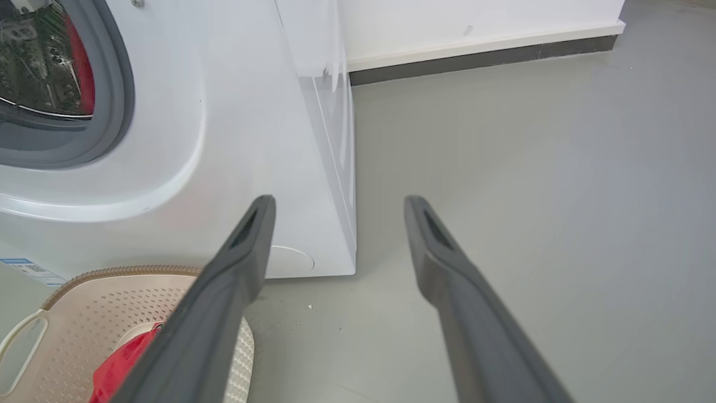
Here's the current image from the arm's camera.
Pick the nearer of the point at 143,201 and the dark baseboard at 482,57.
(A) the point at 143,201 (B) the dark baseboard at 482,57
A
Pick the nearer of the point at 497,255 and the point at 280,168.
(A) the point at 280,168 (B) the point at 497,255
A
Pick the nearer of the point at 479,139 and the point at 279,287.
(A) the point at 479,139 (B) the point at 279,287
B
Pick the nearer of the point at 109,105 and the point at 559,125.
(A) the point at 109,105 (B) the point at 559,125
A
The dark baseboard at 482,57 from the point at 279,287, distance?
(A) 14.1 inches (B) 3.2 inches (C) 29.9 inches (D) 6.7 inches
C
Please give distance of the point at 497,255 from the point at 559,125.
(A) 56.5 inches (B) 14.2 inches (C) 28.3 inches (D) 7.1 inches
B
